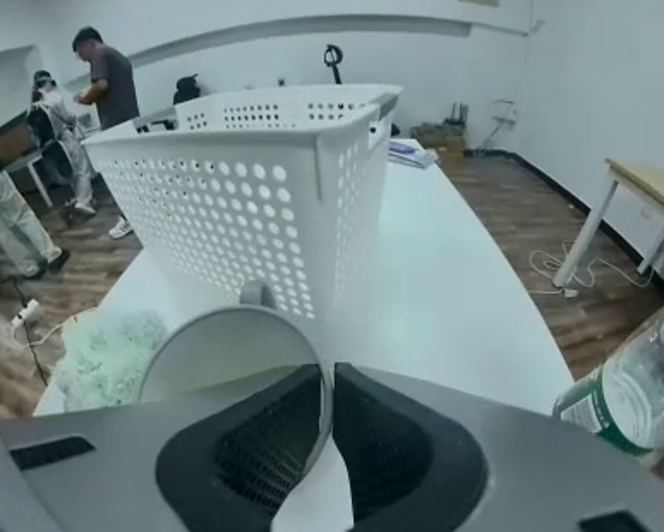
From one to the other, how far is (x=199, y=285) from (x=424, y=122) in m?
2.97

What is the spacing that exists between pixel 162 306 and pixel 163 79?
3251 millimetres

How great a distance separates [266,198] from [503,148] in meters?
3.43

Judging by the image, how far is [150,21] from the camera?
1641 millimetres

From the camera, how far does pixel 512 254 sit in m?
1.45

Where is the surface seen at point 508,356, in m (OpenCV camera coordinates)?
(0.187, 0.099, 0.243)

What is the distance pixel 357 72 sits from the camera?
220.8 cm

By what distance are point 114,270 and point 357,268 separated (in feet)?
6.40

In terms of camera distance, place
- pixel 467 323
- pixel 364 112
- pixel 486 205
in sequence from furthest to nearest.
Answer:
pixel 486 205 > pixel 467 323 > pixel 364 112

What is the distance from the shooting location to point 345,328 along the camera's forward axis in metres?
0.28

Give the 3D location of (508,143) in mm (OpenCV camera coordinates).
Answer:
(2089, -1395, 2509)

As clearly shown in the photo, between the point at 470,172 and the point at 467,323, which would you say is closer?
the point at 467,323

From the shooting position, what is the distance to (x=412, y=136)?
2611 millimetres

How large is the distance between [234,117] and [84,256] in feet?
7.25

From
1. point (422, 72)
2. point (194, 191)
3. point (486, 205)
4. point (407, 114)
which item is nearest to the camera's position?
point (194, 191)

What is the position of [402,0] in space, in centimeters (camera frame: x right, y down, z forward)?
(67.1, -242.3, 165.7)

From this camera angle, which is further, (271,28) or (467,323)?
(271,28)

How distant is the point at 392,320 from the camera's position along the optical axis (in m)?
0.29

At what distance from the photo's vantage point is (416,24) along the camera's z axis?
1842 mm

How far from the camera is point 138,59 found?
77.27 inches

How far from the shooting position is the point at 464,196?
1.98 m

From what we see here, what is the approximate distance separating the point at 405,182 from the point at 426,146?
7.823 ft

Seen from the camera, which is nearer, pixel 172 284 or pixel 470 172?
pixel 172 284
